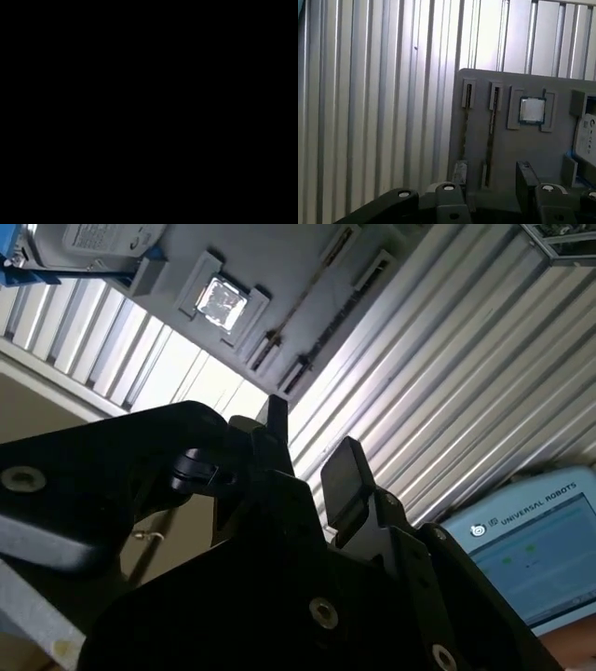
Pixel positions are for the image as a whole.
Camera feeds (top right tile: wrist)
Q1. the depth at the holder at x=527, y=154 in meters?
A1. about 0.367 m

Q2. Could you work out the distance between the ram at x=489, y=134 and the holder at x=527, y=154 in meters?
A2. about 0.062 m

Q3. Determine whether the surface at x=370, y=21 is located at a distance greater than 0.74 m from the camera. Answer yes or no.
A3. no

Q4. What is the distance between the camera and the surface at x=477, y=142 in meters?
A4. about 0.366 m

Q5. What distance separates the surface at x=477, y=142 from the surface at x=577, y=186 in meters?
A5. about 0.143 m

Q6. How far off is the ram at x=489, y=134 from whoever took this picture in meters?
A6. about 0.361 m

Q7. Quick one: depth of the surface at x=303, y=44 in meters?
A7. about 0.361 m

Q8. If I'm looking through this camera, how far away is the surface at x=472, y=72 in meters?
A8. about 0.351 m

